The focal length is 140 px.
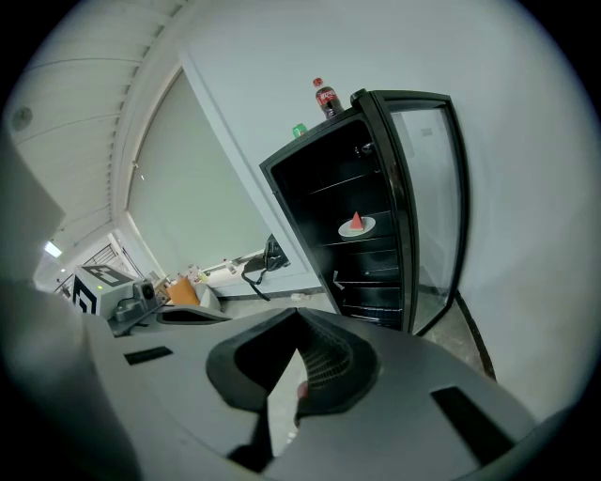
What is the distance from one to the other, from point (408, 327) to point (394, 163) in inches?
26.05

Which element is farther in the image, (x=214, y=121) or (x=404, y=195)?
(x=214, y=121)

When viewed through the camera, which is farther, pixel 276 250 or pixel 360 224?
pixel 276 250

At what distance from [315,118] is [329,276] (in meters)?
0.762

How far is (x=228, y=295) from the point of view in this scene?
1.687m

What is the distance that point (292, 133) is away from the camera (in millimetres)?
630

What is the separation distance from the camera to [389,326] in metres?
0.689

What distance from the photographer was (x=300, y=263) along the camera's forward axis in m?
1.100

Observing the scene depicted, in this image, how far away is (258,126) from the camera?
0.649 metres

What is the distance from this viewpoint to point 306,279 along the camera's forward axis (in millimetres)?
1187

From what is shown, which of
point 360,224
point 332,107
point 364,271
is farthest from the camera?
point 364,271

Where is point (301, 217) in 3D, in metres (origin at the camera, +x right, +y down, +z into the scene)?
(0.009, -0.076, 0.537)

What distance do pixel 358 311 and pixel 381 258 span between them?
0.381 m

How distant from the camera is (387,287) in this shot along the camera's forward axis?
2.412ft

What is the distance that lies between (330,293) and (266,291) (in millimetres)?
995

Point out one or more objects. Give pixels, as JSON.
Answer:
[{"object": "cola bottle", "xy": [325, 97]}]

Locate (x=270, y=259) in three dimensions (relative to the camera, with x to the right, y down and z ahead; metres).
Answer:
(-0.239, 0.186, 1.154)

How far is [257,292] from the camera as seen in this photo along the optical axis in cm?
137.9
